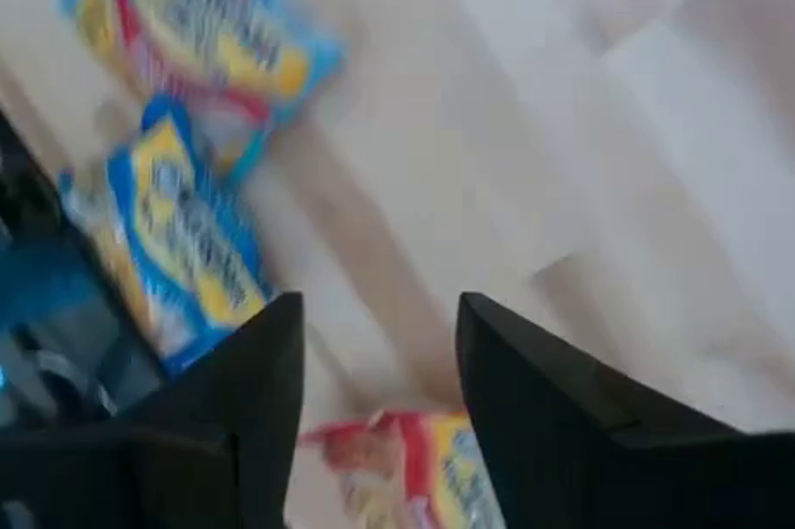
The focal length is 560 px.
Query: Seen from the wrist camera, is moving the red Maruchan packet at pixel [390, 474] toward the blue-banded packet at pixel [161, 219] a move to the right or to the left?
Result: left
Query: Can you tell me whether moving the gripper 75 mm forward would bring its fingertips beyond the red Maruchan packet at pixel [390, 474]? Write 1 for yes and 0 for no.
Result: 0
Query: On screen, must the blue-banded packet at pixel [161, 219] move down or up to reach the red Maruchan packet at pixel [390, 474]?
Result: down
